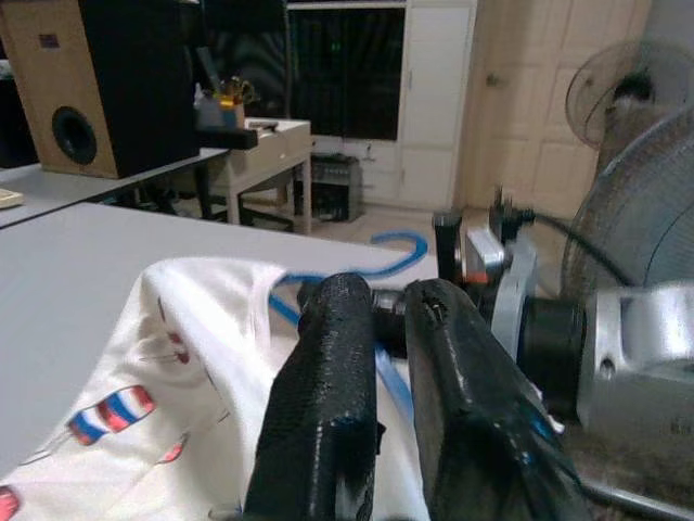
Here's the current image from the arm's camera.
**Question:** From the camera's point of view, which is nearer: the surface at (166,496) or the surface at (137,47)?
**Answer:** surface at (166,496)

**Question:** From the camera, how far is the surface at (178,437) in inches?
**Answer:** 10.8

**Question:** In this picture, how far from the camera is the surface at (650,338) in inches?
**Answer:** 6.6

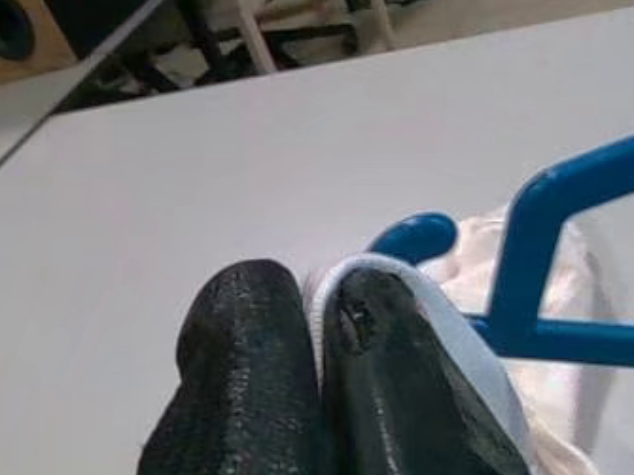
**Question:** From the camera's point of view, which is nearer: the surface at (472,394) or the surface at (631,422)?
**Answer:** surface at (472,394)

**Question:** From the camera, how far is the surface at (360,298) in inches?
**Answer:** 3.3

**Question:** In this picture, how far from the camera is the surface at (258,307) in inches?
**Answer:** 3.2

